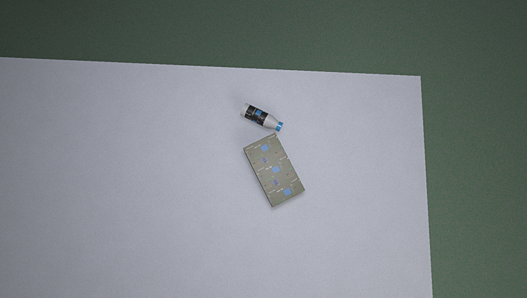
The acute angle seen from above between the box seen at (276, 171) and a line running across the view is 63 deg.
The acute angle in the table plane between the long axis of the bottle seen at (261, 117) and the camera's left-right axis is 27 deg.
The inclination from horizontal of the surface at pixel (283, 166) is 0 deg.
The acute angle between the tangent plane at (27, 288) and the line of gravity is 90 deg.
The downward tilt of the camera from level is 78 deg.
